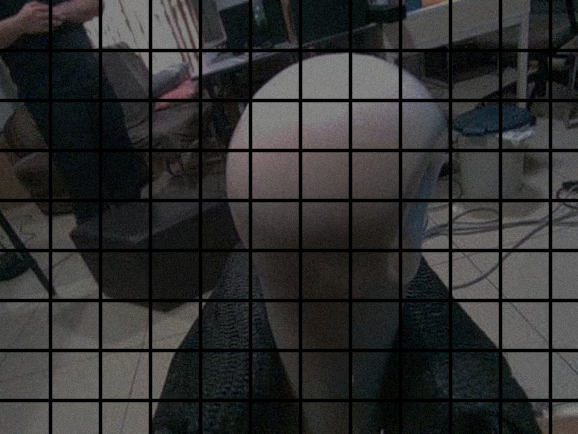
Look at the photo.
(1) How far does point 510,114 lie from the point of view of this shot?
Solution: 4.3 ft
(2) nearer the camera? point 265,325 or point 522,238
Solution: point 265,325
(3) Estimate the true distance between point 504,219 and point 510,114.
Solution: 1.1 ft
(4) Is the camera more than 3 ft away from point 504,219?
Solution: yes
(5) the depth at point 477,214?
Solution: 4.5 ft
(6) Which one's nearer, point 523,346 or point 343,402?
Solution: point 343,402
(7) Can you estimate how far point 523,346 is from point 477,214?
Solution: 1.8 ft
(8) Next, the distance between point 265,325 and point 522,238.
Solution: 4.4 ft
